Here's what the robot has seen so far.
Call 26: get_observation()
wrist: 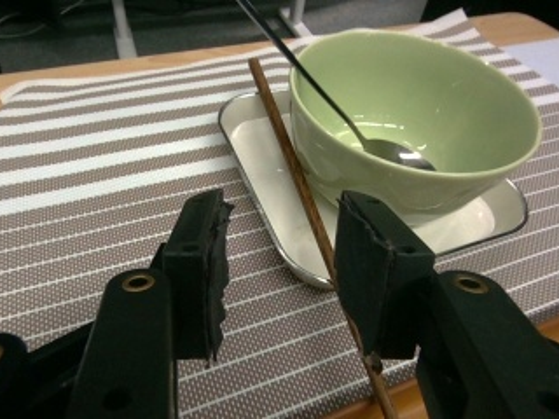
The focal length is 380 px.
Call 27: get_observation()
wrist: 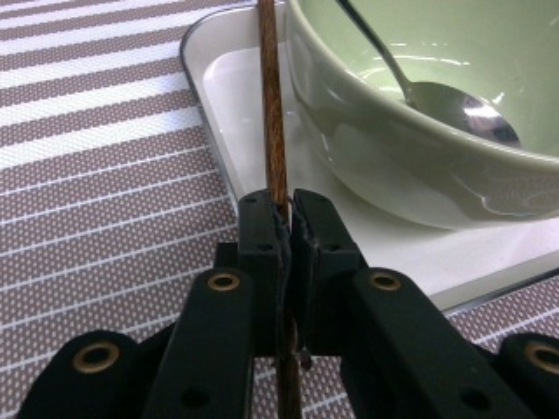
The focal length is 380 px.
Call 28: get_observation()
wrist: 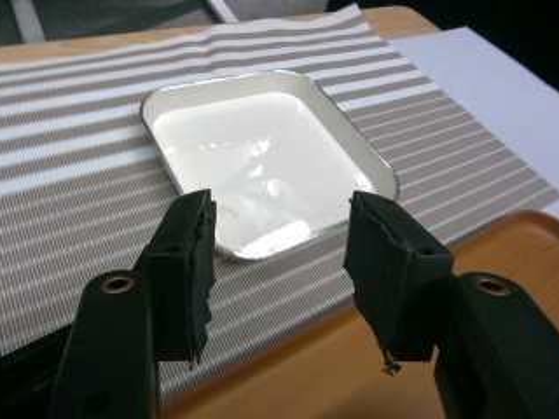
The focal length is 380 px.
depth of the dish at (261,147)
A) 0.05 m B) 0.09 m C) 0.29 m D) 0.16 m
C
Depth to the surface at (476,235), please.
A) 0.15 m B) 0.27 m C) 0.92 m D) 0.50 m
B
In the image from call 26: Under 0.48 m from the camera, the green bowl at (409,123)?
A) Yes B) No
A
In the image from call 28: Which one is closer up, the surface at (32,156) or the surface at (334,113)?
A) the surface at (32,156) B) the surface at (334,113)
A
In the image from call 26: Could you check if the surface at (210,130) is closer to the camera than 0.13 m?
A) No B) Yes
A
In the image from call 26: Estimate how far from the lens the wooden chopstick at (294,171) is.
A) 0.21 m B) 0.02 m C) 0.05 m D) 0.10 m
A
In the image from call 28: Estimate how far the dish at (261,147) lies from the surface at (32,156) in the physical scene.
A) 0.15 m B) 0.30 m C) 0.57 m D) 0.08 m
A
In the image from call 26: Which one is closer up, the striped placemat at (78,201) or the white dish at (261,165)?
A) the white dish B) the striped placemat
B
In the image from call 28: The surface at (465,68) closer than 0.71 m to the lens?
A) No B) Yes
B
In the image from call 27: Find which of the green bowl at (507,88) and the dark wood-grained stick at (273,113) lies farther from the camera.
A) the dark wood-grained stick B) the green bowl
B
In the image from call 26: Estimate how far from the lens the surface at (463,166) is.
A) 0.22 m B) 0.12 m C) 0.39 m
A
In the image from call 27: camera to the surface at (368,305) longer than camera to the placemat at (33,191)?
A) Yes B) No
B
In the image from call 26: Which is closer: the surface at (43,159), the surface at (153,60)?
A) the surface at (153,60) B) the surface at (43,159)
B
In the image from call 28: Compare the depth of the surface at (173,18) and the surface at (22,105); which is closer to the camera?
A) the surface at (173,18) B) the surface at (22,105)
B
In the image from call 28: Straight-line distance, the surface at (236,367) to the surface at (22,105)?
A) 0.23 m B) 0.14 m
A
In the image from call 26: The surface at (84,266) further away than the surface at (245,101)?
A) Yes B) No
B
